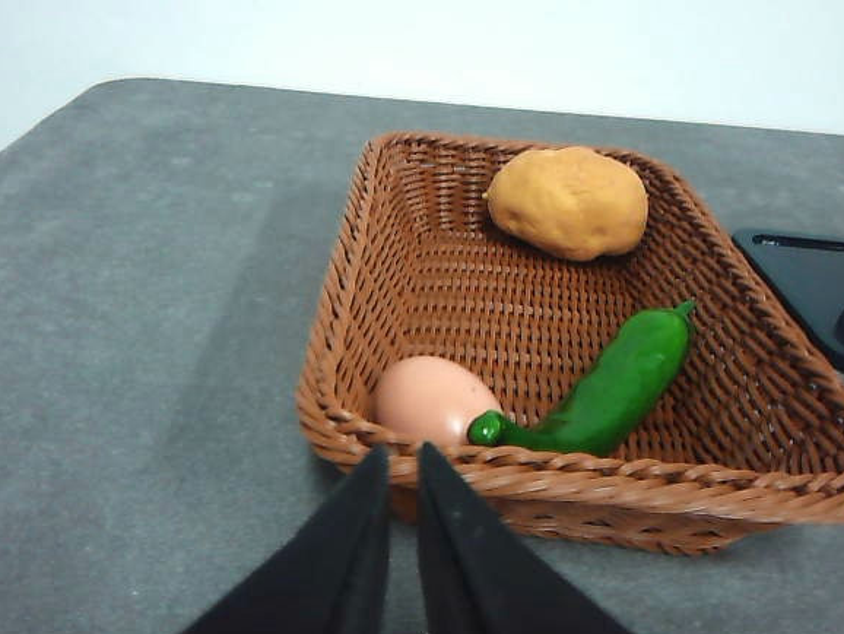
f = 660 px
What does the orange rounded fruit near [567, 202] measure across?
That'd be about 3.6 inches.
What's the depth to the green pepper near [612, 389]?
Somewhere near 10.7 inches.
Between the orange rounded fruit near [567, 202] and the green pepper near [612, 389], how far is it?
Somewhere around 5.4 inches.
